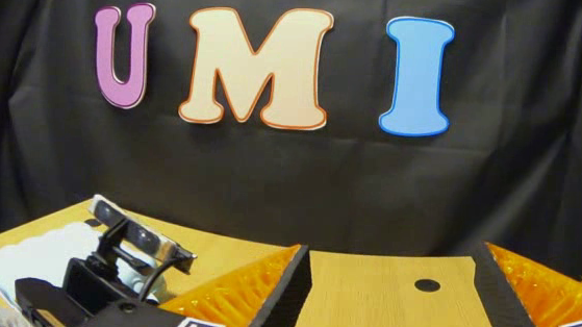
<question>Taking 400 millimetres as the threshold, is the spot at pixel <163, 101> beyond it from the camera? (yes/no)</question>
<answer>Yes</answer>
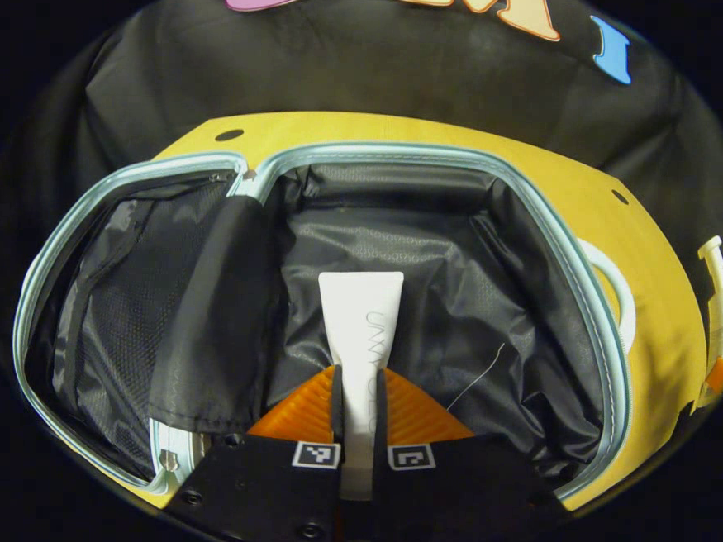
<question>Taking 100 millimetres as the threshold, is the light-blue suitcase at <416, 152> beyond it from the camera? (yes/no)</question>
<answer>Yes</answer>
